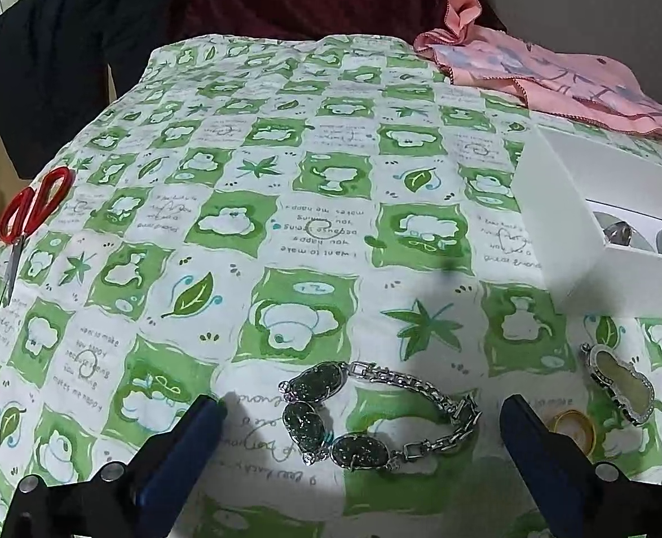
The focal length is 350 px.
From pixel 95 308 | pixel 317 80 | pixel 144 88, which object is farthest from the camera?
pixel 144 88

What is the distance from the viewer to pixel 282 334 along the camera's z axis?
0.422ft

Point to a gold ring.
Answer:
(572, 427)

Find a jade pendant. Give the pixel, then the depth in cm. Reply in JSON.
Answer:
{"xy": [620, 382], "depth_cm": 10.1}

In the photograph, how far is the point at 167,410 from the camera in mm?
109

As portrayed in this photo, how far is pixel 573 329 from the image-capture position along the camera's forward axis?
0.124 meters

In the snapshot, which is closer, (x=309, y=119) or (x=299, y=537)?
(x=299, y=537)

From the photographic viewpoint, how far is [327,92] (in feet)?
0.920

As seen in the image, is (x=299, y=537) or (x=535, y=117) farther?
(x=535, y=117)

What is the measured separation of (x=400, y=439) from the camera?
101 mm

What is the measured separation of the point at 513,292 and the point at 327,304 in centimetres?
8.1

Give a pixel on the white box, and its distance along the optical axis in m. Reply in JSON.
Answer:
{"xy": [643, 280], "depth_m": 0.104}

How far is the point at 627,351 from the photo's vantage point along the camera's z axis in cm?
11.3

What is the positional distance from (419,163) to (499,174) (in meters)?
0.052

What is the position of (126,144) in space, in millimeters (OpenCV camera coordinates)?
(-184, -114, 258)

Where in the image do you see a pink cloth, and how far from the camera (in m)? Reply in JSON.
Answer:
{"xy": [558, 77], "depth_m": 0.319}

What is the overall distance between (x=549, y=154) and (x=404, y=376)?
0.412 feet

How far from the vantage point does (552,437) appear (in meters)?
0.072

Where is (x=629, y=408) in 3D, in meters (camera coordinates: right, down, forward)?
(0.120, 0.054, 0.093)

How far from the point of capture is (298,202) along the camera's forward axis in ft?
0.585

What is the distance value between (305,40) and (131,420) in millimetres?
513

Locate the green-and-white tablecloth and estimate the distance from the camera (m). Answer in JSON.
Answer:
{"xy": [304, 235], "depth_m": 0.163}
